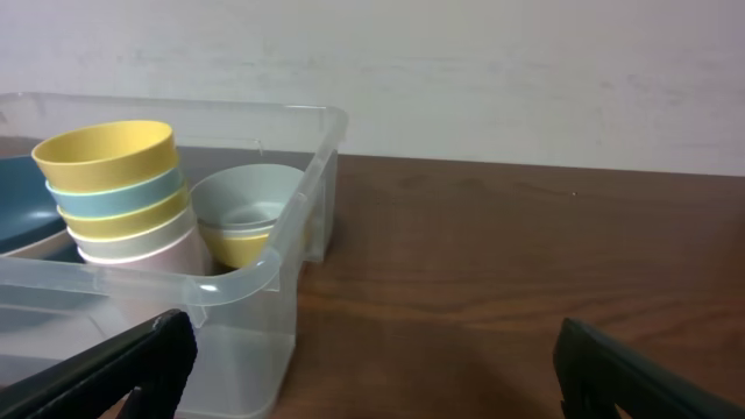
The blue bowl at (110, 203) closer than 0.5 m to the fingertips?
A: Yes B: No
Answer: A
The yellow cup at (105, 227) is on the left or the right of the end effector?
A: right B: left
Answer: B
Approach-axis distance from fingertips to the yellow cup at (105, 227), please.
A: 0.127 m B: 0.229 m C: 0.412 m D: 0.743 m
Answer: A
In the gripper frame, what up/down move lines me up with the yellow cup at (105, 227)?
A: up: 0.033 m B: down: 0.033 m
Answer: B
